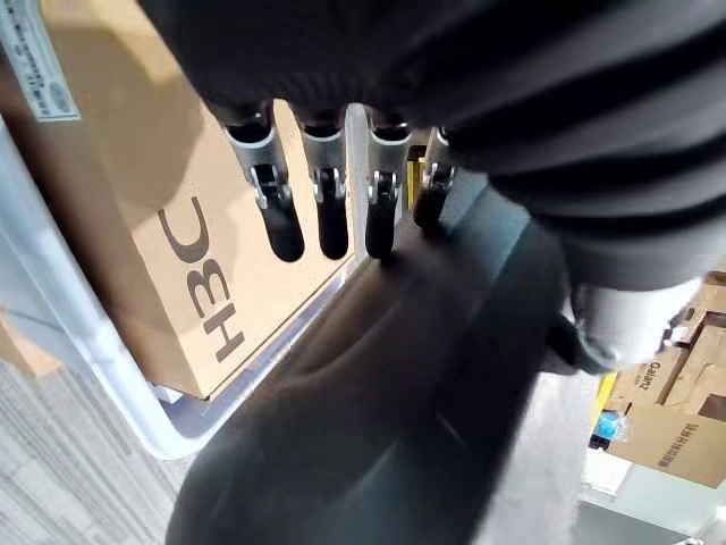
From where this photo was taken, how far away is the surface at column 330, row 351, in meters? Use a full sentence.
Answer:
The surface at column 330, row 351 has a depth from the camera of 0.127 m.
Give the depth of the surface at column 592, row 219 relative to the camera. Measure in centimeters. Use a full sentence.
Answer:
The z-distance from the camera to the surface at column 592, row 219 is 6.3 cm.
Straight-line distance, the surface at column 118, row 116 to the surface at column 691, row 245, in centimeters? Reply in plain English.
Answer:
Straight-line distance, the surface at column 118, row 116 to the surface at column 691, row 245: 28.2 cm.
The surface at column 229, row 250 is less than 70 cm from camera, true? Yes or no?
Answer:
yes
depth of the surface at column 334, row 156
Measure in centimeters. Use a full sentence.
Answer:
From the lens, the surface at column 334, row 156 is about 12.7 cm away.
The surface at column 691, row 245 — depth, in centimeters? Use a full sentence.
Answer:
In this image, the depth of the surface at column 691, row 245 is roughly 5.8 cm.
